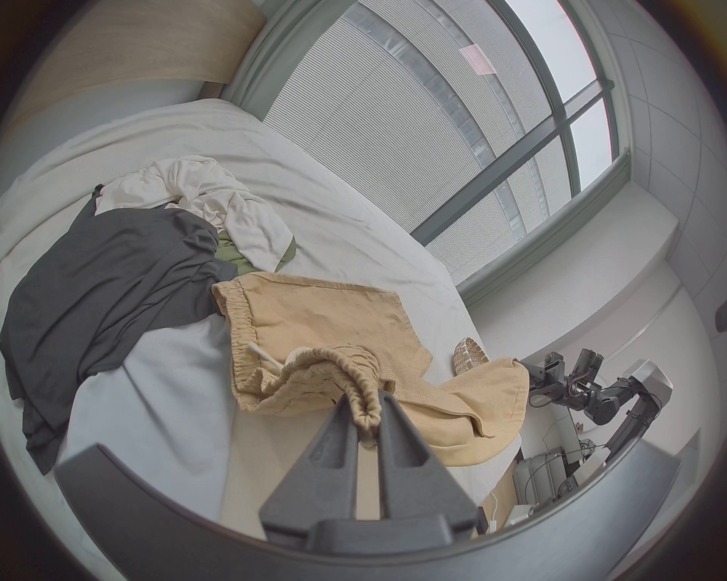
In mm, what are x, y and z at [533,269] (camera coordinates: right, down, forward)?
(1731, -211, 1602)

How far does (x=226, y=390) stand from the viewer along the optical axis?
0.17 metres

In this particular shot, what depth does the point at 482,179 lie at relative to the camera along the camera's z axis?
118.4 cm

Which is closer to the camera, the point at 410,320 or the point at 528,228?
the point at 410,320

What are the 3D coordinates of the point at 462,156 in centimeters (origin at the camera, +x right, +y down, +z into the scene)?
(69.1, -93.6, 110.5)

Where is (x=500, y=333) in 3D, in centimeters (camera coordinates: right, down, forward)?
(137.6, 43.5, 169.8)

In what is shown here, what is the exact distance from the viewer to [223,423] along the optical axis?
0.501 ft

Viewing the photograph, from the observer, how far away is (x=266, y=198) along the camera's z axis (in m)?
0.42

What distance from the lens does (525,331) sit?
5.017ft

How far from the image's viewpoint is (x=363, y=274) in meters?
0.54

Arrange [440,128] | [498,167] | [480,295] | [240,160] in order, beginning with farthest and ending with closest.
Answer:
[480,295]
[498,167]
[440,128]
[240,160]

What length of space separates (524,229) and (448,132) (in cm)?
115.1

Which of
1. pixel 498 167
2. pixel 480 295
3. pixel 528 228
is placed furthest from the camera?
pixel 480 295

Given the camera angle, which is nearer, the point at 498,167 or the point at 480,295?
the point at 498,167

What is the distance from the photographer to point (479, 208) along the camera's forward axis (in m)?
1.30

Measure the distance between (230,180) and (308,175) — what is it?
1.567ft

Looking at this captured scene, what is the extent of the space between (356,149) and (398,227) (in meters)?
0.55

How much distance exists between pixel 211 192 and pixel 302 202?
0.994ft

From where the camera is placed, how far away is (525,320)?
1.55 metres

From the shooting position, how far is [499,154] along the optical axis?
1.09m

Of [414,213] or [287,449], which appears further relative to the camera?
[414,213]

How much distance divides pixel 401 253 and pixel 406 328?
46.6cm

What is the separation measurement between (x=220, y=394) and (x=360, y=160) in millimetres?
1300
